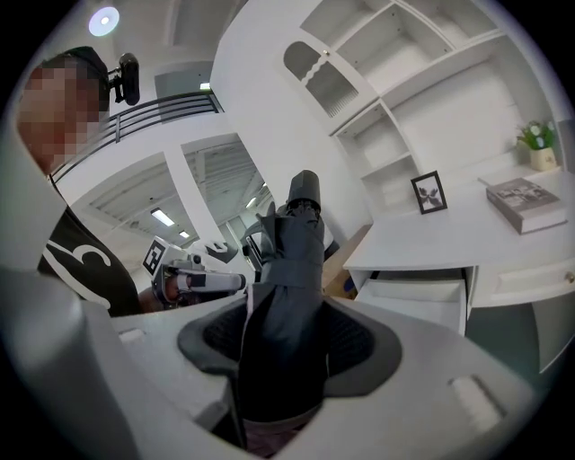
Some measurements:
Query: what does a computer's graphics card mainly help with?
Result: drawing images on the screen
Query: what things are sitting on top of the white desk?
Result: a picture frame, a thick book and a potted plant
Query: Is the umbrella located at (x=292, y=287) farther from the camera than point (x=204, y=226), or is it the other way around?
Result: Point (x=204, y=226).
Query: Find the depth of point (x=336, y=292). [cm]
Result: 56.7cm.
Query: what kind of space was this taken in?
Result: a big indoor space with an upper level railing
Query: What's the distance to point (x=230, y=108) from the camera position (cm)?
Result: 147.1cm.
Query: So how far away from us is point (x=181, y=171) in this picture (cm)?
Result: 120.6cm.
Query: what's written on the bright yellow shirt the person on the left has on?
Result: the shirt isn't yellow, it's black with a white design.
